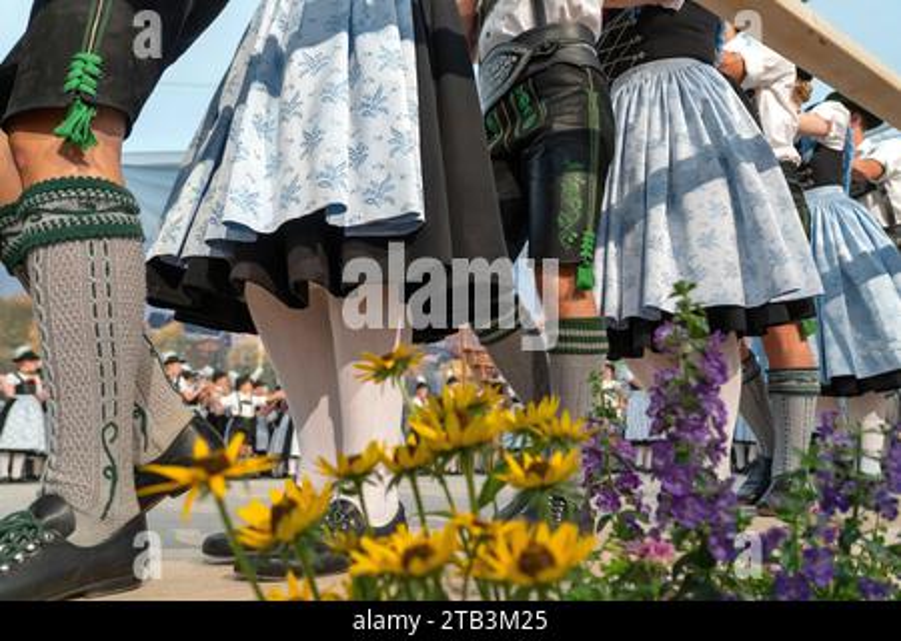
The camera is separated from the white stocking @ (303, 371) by 6 ft.
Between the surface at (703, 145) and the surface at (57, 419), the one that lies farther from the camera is the surface at (703, 145).
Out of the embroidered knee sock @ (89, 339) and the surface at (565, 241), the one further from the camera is the surface at (565, 241).
